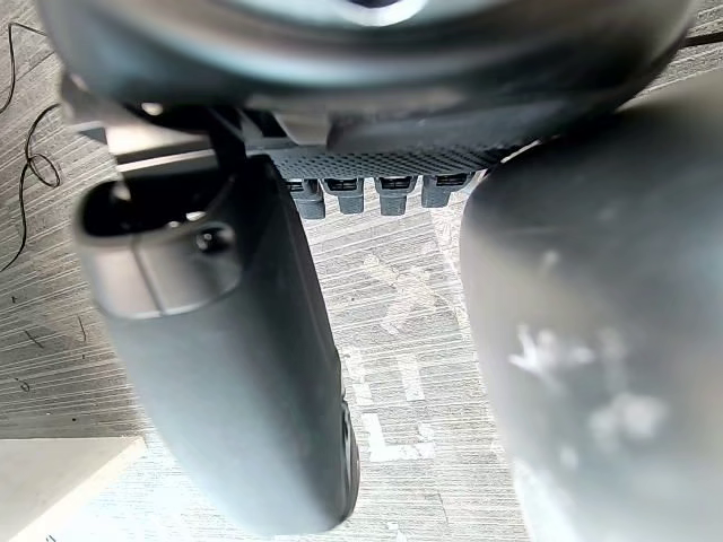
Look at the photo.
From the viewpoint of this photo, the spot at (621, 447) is 7.2 centimetres away.
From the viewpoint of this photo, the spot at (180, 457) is 7.2 centimetres away.
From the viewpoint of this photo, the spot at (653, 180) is 6.9 centimetres away.
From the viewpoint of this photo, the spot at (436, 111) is 6.2 centimetres away.
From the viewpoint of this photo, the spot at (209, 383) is 6.2 centimetres away.
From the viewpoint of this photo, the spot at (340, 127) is 6.6 centimetres away.
